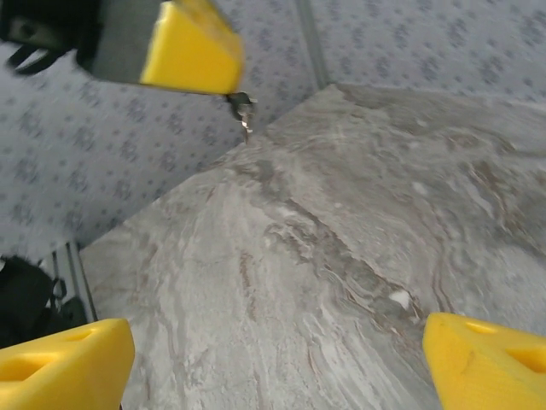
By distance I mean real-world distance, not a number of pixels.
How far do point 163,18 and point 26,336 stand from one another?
406 mm

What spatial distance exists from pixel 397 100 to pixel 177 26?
618 millimetres

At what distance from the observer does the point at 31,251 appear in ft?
2.095

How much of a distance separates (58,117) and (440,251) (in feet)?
2.132

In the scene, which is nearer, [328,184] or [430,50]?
[328,184]

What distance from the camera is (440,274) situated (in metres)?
0.345

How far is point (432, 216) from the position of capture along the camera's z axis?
407mm

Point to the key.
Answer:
[245, 112]

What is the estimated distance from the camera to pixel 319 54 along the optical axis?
0.835m

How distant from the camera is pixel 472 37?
52.8 cm

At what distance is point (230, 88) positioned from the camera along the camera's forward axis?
15.5cm

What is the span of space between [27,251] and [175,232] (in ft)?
1.025

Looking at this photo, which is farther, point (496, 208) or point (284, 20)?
point (284, 20)

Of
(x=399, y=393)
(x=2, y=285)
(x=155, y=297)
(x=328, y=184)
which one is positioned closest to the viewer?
(x=399, y=393)

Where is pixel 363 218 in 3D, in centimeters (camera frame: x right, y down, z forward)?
(11.8, 1.8, 44.7)

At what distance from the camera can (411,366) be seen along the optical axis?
28.9cm

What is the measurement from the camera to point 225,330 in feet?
1.267

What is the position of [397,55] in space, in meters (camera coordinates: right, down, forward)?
(0.246, -0.299, 0.661)
